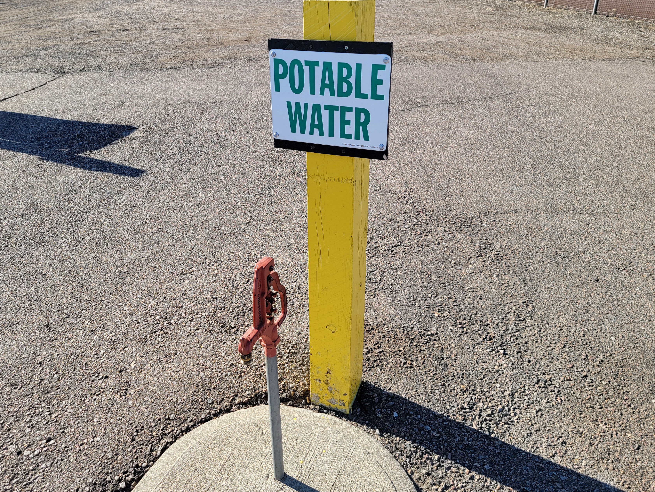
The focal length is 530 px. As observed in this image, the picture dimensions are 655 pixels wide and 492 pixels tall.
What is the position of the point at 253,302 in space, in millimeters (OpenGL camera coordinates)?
(-278, -212, -1978)

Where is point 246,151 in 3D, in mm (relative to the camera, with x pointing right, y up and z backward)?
(-1001, 1168, -6523)

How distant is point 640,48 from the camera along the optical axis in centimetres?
1234

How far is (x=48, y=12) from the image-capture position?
21.7 meters

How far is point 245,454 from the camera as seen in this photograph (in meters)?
2.51

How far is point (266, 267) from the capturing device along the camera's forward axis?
6.65 feet

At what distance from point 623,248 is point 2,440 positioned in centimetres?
453

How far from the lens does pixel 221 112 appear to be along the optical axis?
8.04 m

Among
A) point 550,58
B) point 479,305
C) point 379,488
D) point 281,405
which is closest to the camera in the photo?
point 379,488

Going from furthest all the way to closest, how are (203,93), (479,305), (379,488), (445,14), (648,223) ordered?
(445,14) → (203,93) → (648,223) → (479,305) → (379,488)

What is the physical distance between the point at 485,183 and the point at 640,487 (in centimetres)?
359

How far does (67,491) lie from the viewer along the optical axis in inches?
93.4

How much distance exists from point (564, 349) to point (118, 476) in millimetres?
2598

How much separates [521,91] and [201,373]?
7793mm

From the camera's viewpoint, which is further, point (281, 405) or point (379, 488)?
point (281, 405)

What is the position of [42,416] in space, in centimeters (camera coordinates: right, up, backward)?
(-152, -90, -277)

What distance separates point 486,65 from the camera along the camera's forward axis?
35.7 feet

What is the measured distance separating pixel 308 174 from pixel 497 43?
42.0 feet

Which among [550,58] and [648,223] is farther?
[550,58]

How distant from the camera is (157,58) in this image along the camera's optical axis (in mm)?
11962

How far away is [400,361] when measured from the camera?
10.4 ft

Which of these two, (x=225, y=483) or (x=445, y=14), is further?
(x=445, y=14)

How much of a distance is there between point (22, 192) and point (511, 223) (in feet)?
15.9
